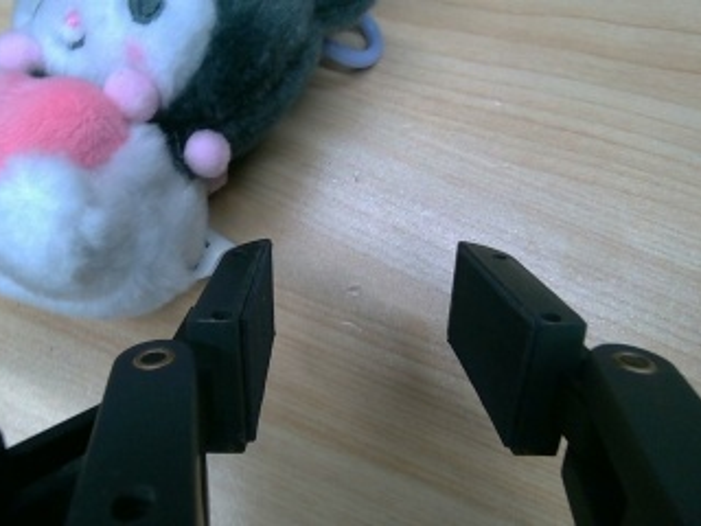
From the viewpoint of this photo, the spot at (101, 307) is 93 mm away.
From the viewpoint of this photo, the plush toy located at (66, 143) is 79 mm away.
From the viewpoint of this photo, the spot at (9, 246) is 73 mm away.
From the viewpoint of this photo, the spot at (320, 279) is 125 mm away.
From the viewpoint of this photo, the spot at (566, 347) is 73 mm away.
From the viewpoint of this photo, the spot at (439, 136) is 140 mm away.
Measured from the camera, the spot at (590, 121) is 144 mm away.
